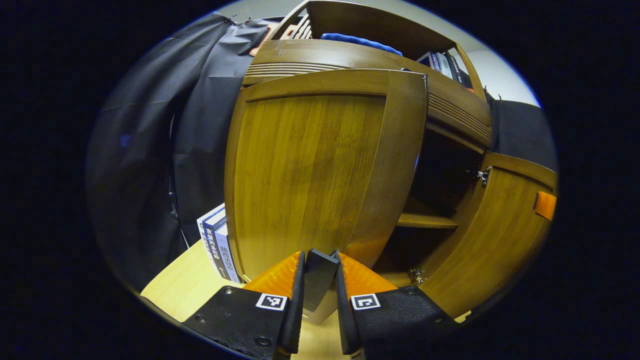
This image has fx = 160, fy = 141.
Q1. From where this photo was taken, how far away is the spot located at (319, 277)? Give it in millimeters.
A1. 118 mm

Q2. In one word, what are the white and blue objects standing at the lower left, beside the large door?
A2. Books

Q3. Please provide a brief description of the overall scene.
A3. A fisheye view shows a piece of brown furniture with its right-hand door standing open. Several items rest on its upper shelf, and dark fabric hangs on the left. A black and orange gripper with square printed markers reaches in from the bottom of the picture.

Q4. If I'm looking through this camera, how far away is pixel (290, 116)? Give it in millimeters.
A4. 159 mm

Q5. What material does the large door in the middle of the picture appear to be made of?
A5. Brown wood

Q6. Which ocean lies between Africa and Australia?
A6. The Indian Ocean lies between Africa and Australia.

